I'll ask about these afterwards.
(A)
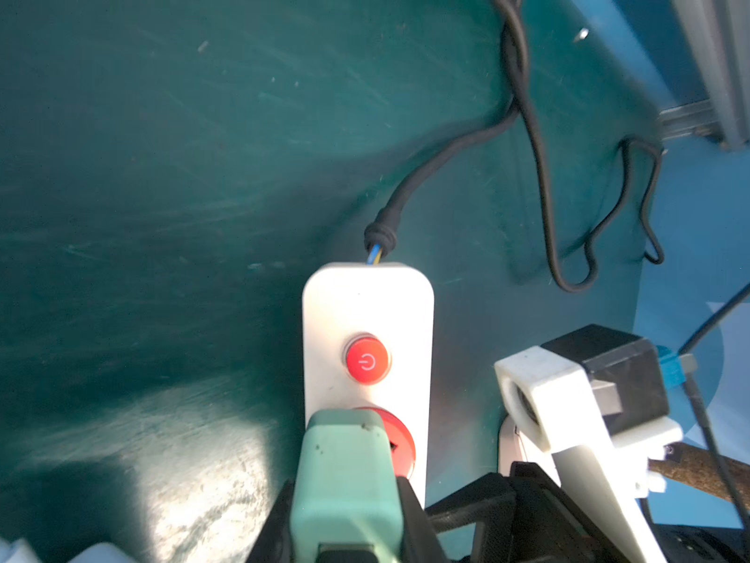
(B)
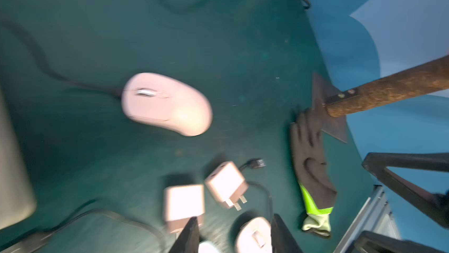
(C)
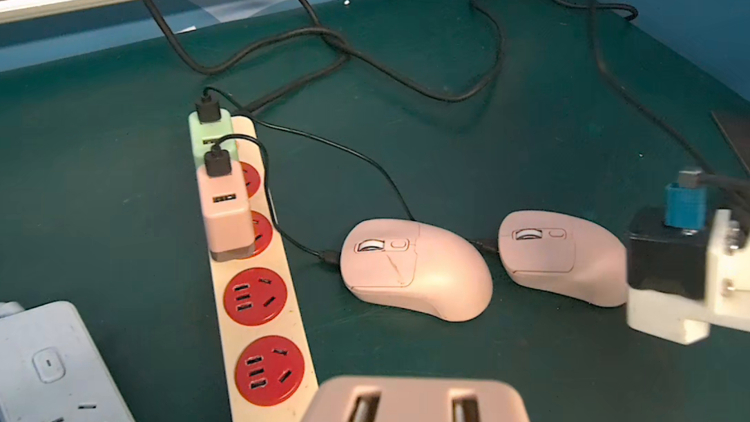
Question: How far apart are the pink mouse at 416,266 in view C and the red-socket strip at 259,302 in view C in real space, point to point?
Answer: Around 9.6 centimetres

